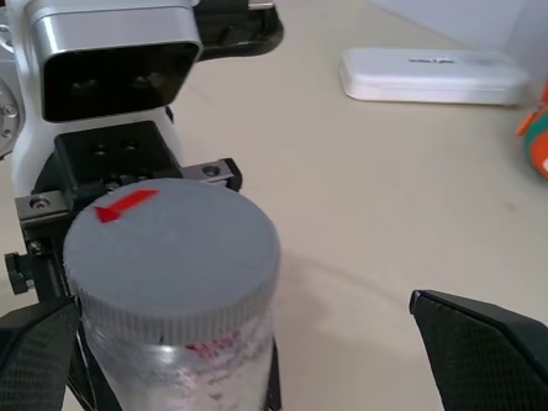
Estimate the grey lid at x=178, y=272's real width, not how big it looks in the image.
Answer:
47 mm.
